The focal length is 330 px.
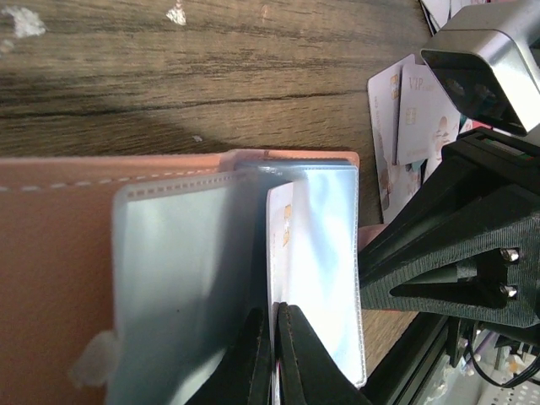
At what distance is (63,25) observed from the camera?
6.5cm

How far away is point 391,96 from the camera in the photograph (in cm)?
17.0

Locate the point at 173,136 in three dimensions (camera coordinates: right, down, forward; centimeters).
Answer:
(-2.6, -1.8, 8.6)

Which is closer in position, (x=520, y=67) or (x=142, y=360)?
(x=142, y=360)

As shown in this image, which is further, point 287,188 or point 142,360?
point 287,188

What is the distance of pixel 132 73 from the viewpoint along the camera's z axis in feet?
0.250

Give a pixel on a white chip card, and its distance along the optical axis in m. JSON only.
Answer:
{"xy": [283, 245], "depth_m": 0.105}

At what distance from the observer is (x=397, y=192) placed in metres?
0.195

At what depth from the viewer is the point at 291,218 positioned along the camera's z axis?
0.111 metres

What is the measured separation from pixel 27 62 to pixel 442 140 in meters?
0.228

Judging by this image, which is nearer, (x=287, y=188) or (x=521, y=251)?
(x=287, y=188)

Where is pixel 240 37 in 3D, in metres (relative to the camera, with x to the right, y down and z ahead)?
(-0.010, -0.049, 0.097)

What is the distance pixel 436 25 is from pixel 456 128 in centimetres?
7.6

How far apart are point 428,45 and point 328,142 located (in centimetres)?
5.5

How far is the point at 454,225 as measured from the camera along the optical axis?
13.5 cm

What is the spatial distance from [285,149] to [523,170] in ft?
0.330

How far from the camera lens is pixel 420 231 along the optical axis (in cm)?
15.2

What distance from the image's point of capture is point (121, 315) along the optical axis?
0.079 metres
